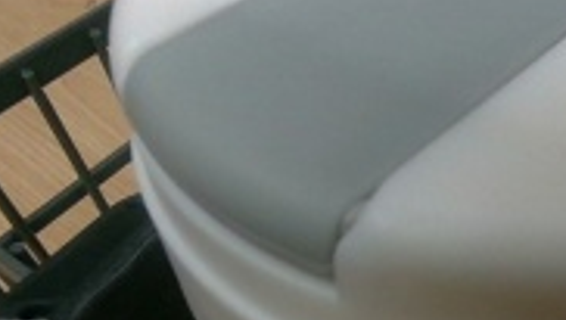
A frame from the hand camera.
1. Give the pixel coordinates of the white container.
(555, 147)
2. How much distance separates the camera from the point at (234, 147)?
44 mm
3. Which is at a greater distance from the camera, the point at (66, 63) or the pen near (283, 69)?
This image doesn't seem to have a pen in it.
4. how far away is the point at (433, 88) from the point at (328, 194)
11 mm
